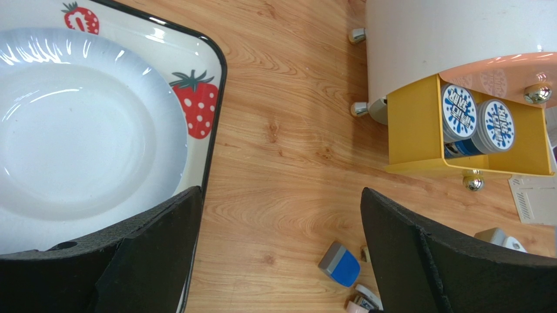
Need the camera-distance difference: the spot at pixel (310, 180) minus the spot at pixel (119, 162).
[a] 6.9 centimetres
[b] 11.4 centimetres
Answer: b
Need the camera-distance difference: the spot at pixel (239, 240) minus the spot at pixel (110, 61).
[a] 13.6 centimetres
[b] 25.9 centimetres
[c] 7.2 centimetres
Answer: c
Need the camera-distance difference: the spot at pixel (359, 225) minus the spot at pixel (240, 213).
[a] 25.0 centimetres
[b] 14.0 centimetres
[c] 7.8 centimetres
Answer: c
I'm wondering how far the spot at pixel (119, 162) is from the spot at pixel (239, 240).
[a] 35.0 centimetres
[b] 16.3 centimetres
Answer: b
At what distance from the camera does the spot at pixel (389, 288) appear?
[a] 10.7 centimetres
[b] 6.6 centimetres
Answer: a
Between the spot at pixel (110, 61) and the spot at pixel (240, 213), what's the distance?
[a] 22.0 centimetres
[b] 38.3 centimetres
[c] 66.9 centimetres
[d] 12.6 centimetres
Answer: a
